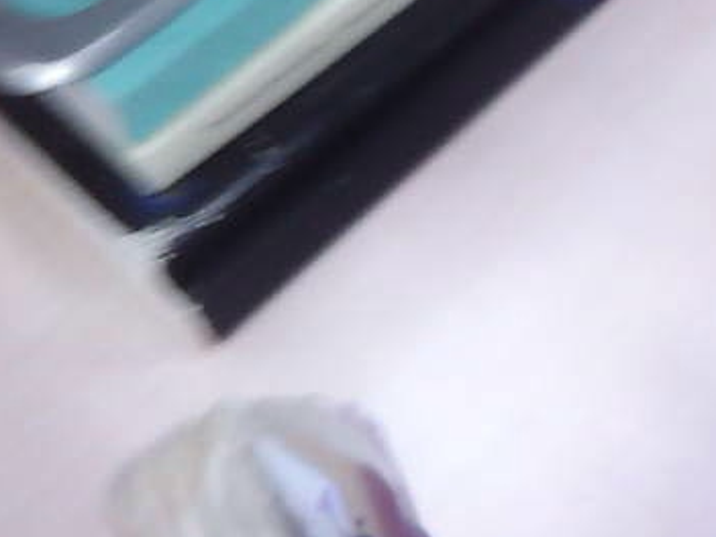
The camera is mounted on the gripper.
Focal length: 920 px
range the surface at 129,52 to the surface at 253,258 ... 9 centimeters
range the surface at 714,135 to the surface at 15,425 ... 30 centimeters
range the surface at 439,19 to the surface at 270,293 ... 13 centimeters
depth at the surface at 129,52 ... 31 centimeters
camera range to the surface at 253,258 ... 35 centimeters
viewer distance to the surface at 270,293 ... 36 centimeters
